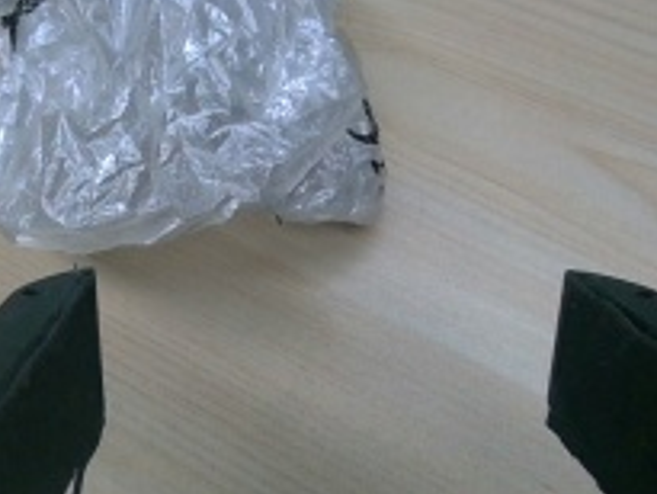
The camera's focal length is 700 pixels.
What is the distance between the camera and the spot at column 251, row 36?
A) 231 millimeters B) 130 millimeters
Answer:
B
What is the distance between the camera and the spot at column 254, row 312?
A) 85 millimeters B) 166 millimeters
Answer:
B
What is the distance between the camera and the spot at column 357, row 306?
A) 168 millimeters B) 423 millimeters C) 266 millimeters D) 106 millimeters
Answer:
A
